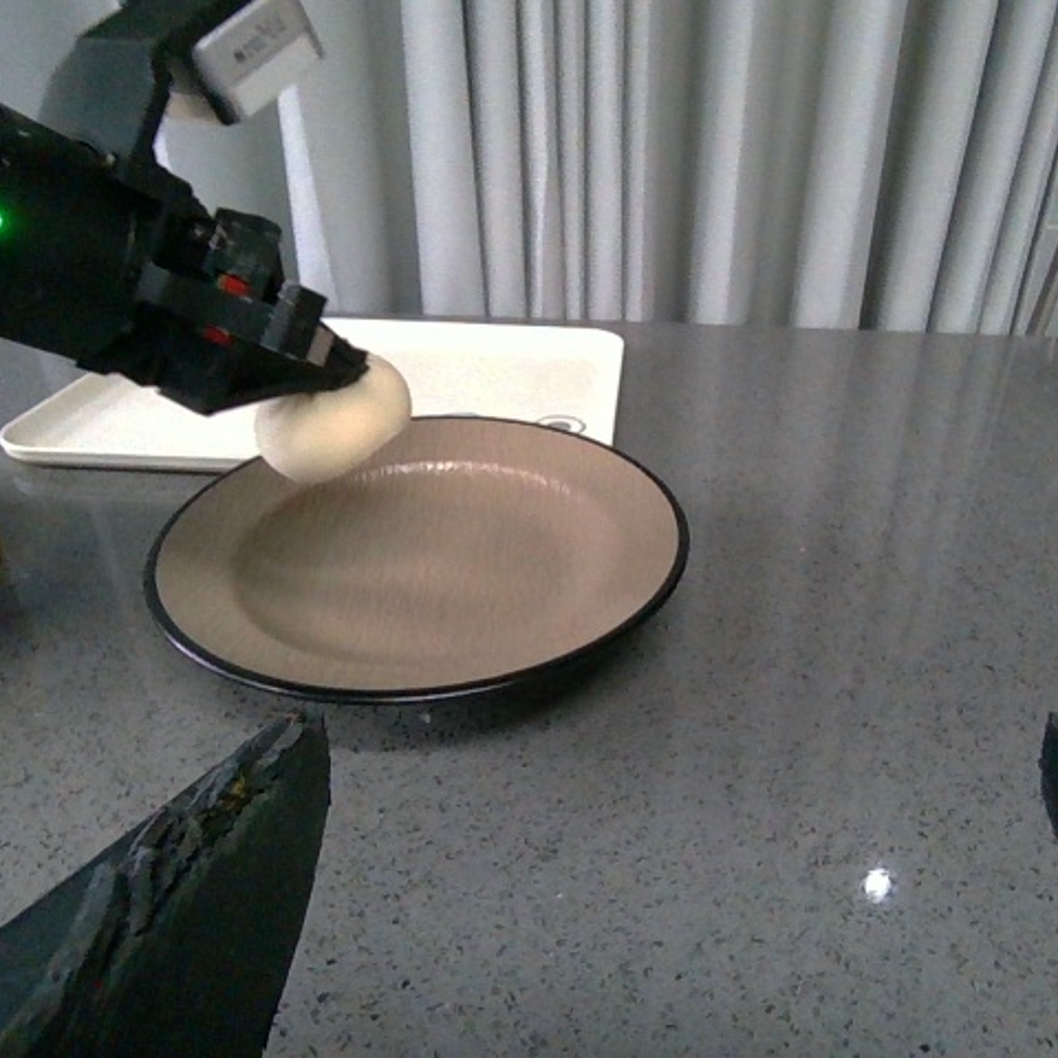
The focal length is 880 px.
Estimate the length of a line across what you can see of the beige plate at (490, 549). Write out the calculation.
Physical size ~ 20.9 cm
Opposite edges: (163, 629), (674, 499)
Apparent size = sqrt((674 - 163)**2 + (629 - 499)**2) = 527 px
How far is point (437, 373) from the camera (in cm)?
64.9
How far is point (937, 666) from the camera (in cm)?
37.0
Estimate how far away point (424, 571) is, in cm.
38.6
